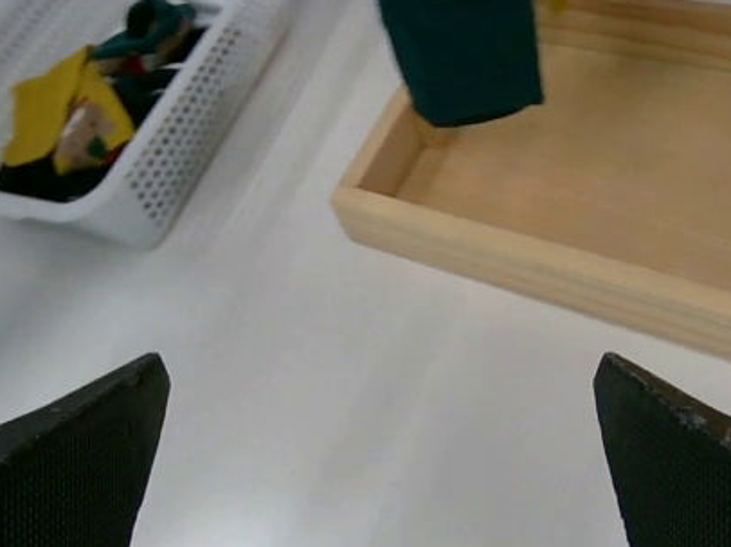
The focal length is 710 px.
> Estimate how far from the lens point (368, 461) is.
around 43.1 centimetres
> What is the depth value of point (488, 429)?
around 41.9 centimetres
> How far is point (36, 421) from point (290, 186)?
around 47.1 centimetres
> quick q: point (640, 438) farther from cam than point (290, 186)? Yes or no?
no
> camera distance: point (36, 421) less than point (359, 137)? Yes or no?
yes
> Give me the depth of point (668, 447).
around 11.0 centimetres
> Measure the straight-line distance from point (368, 461) to point (488, 429).
around 7.6 centimetres
